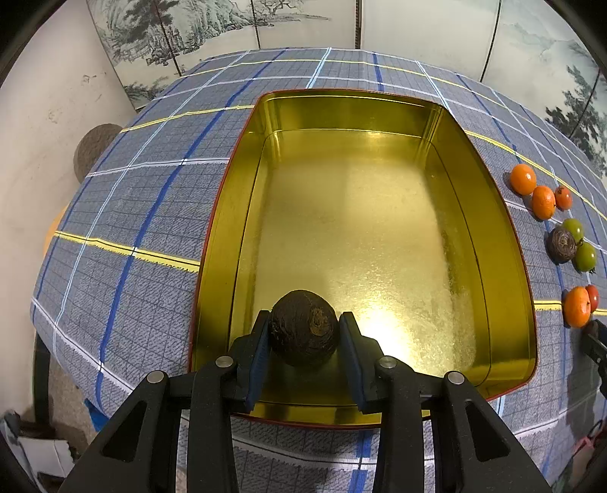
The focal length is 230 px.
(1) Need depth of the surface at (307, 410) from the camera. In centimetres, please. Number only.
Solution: 11.2
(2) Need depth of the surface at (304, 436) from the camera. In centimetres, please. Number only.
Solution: 10.5
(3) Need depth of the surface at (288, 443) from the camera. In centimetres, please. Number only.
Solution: 10.4
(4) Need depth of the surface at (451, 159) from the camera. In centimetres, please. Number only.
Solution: 16.8
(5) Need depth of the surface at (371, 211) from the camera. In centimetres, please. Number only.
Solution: 16.7
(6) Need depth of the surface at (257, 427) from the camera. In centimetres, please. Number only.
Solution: 10.8
